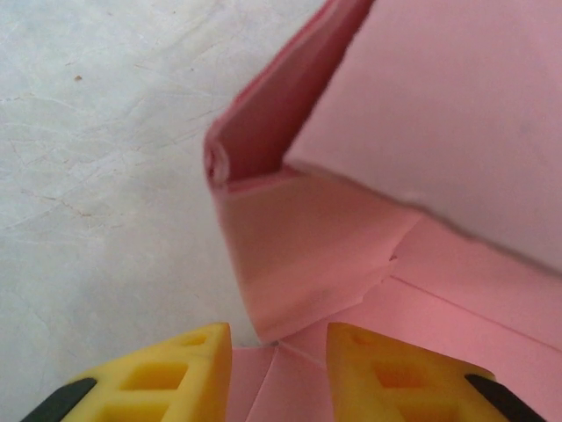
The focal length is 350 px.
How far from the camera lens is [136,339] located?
0.406ft

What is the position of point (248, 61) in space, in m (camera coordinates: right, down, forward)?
(-0.013, -0.074, 0.169)

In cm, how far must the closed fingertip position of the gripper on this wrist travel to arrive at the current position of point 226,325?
1.6

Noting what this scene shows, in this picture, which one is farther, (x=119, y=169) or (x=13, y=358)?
(x=119, y=169)

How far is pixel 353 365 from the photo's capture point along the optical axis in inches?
2.66

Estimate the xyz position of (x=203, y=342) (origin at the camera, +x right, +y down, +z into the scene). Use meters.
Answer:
(-0.017, 0.030, 0.079)

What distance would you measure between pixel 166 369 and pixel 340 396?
39 mm

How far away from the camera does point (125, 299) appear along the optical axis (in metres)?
0.129

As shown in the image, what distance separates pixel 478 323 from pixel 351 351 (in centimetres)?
7.3

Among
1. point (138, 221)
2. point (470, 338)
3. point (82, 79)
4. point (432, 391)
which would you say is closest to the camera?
point (432, 391)

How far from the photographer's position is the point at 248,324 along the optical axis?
12.4 centimetres

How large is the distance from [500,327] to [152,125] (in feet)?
0.531

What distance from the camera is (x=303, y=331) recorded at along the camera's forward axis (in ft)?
0.400

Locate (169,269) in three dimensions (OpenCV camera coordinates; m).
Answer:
(-0.041, 0.022, 0.133)

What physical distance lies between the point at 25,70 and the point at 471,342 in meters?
0.234

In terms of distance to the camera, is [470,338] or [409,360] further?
[470,338]

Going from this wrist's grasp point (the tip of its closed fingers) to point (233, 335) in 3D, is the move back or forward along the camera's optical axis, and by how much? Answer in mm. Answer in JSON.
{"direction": "forward", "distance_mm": 30}

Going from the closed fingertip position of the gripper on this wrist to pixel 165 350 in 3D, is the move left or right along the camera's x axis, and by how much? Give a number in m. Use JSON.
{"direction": "left", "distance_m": 0.025}

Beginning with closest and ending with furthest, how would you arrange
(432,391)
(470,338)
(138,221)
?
(432,391) < (470,338) < (138,221)

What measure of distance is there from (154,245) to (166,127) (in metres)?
0.056

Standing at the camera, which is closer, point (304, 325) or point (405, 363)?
point (405, 363)

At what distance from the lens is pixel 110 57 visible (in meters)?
0.174

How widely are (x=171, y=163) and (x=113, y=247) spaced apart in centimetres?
4.2

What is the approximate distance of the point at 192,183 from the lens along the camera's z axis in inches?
5.74

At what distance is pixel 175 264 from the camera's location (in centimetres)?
13.3

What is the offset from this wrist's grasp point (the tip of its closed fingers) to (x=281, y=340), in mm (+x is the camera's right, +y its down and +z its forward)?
(1, 10, 29)

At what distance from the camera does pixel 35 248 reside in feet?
0.455
